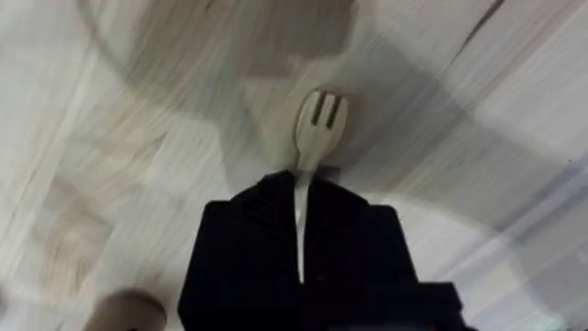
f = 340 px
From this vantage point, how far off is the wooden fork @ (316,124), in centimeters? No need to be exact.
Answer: 20 centimeters
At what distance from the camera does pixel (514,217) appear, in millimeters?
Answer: 228 millimeters
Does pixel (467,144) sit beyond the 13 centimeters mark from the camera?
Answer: yes
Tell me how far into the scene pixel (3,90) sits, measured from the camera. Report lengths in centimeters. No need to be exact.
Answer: 18 centimeters
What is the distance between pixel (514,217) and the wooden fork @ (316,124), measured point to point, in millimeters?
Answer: 152 millimeters
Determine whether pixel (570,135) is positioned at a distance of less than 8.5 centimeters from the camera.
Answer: no
